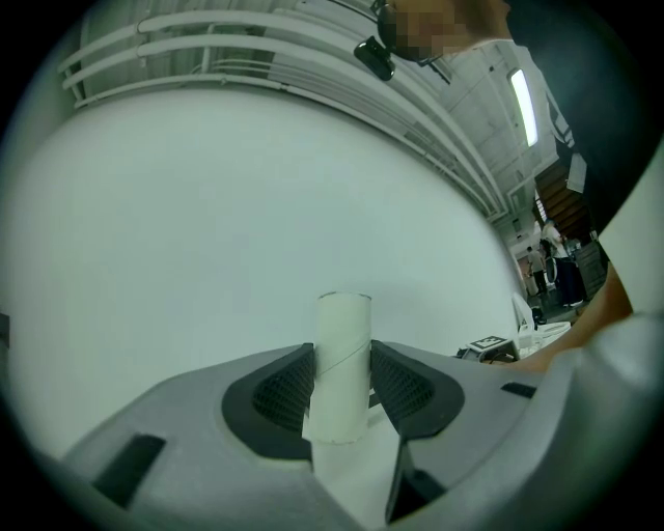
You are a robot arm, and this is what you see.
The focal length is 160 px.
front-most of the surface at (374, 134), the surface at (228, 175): the surface at (228, 175)
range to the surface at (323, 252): 38.6 cm
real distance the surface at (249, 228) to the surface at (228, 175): 19.7 cm
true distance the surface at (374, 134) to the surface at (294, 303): 148.1 cm
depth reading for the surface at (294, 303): 30.4 cm
